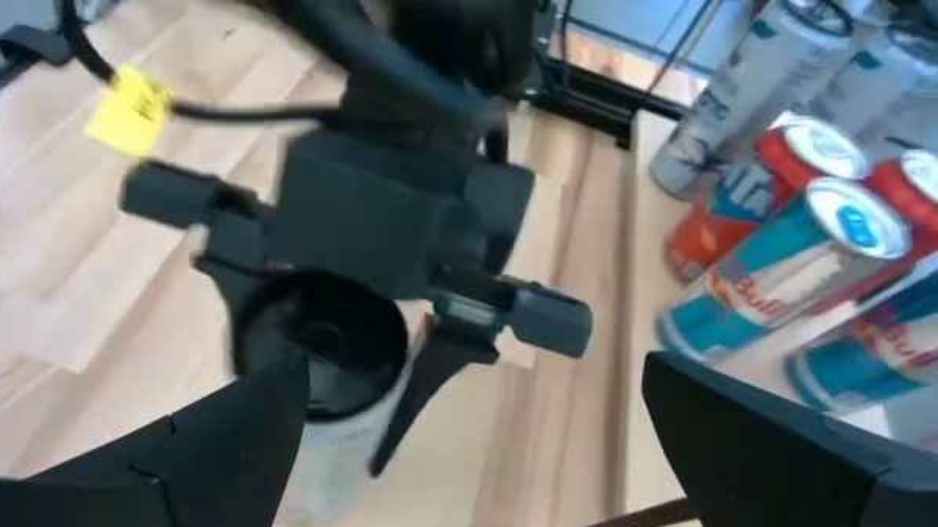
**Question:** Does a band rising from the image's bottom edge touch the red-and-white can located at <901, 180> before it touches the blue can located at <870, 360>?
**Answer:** No

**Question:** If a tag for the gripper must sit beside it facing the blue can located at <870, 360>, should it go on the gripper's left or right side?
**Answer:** Right

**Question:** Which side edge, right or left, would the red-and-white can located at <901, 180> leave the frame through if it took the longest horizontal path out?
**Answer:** Left

